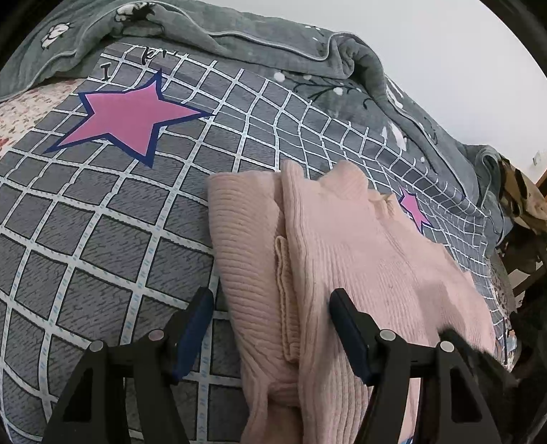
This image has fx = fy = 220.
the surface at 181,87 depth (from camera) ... 24 centimeters
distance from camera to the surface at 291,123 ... 32 centimeters
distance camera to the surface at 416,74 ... 54 centimeters
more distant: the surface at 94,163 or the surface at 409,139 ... the surface at 409,139
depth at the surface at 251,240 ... 12 centimeters
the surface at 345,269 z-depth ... 13 centimeters
